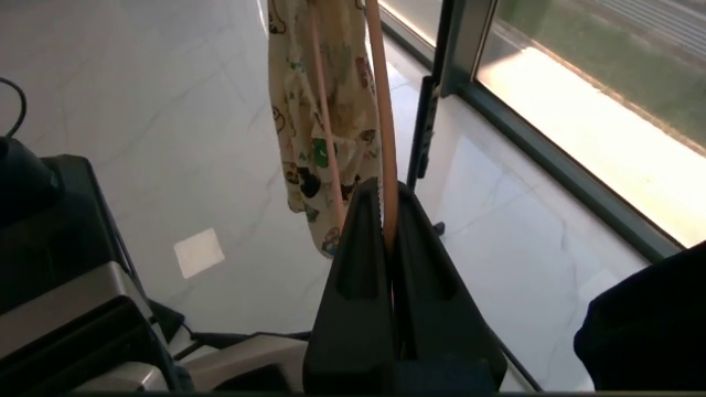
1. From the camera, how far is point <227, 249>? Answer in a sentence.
Its depth is about 124 centimeters.
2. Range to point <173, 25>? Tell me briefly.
209 centimeters, roughly.
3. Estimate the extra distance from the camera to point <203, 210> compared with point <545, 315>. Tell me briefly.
by 23 centimeters
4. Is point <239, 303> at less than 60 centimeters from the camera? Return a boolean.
False
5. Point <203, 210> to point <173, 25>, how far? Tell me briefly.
About 139 centimeters.
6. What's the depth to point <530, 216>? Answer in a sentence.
It's roughly 130 centimeters from the lens.
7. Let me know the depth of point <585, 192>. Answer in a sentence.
The camera is 129 centimeters from point <585, 192>.
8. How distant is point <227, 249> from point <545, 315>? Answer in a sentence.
It's about 106 centimeters.
